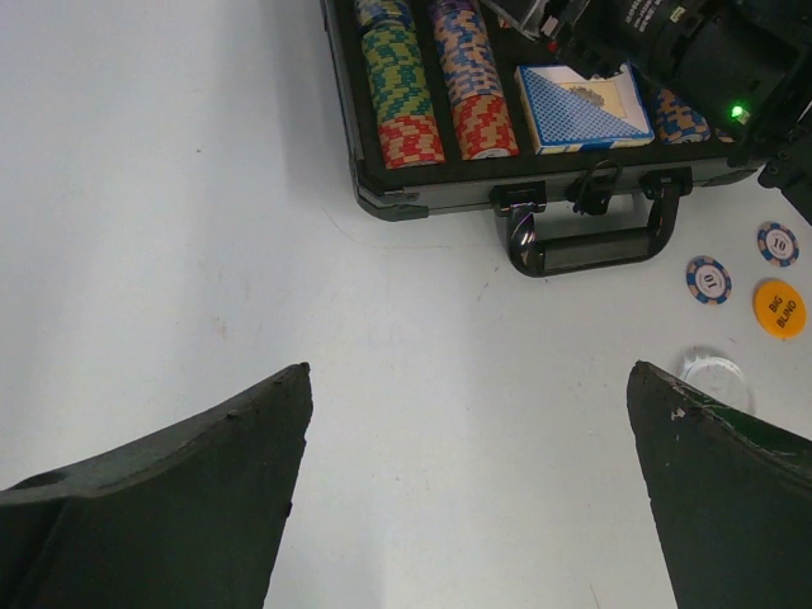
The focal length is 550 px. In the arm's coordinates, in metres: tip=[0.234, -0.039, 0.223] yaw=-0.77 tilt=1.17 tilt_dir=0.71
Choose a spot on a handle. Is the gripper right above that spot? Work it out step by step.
Handle: at (542, 256)
Going straight down, the gripper lands at: (398, 429)
Gap right in the picture: about 0.096 m
Gap up in the picture: about 0.119 m
Picture right, in the arm's axes = (cos(yaw), sin(yaw)) = (cos(-0.77), sin(-0.77)) = (0.718, -0.696)
Picture up, in the arm's axes = (-sin(yaw), cos(yaw)) = (0.696, 0.718)
Move = gap right * picture right + gap up * picture up = 0.096 * (0.718, -0.696) + 0.119 * (0.696, 0.718) = (0.152, 0.019) m
Goal = tip + move = (0.234, -0.039) + (0.152, 0.019) = (0.386, -0.020) m
Length of the move = sqrt(0.152^2 + 0.019^2) = 0.153 m
Lined up (within 0.02 m)? 0.153 >= 0.02, so no
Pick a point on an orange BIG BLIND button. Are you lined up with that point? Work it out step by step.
Orange BIG BLIND button: at (777, 298)
Going straight down, the gripper lands at: (398, 429)
Gap right in the picture: about 0.313 m
Gap up in the picture: about 0.110 m
Picture right, in the arm's axes = (cos(yaw), sin(yaw)) = (cos(-0.77), sin(-0.77)) = (0.718, -0.696)
Picture up, in the arm's axes = (-sin(yaw), cos(yaw)) = (0.696, 0.718)
Move = gap right * picture right + gap up * picture up = 0.313 * (0.718, -0.696) + 0.110 * (0.696, 0.718) = (0.301, -0.139) m
Goal = tip + move = (0.234, -0.039) + (0.301, -0.139) = (0.535, -0.178) m
Length of the move = sqrt(0.301^2 + (-0.139)^2) = 0.332 m
Lined up (within 0.02 m)? 0.332 >= 0.02, so no
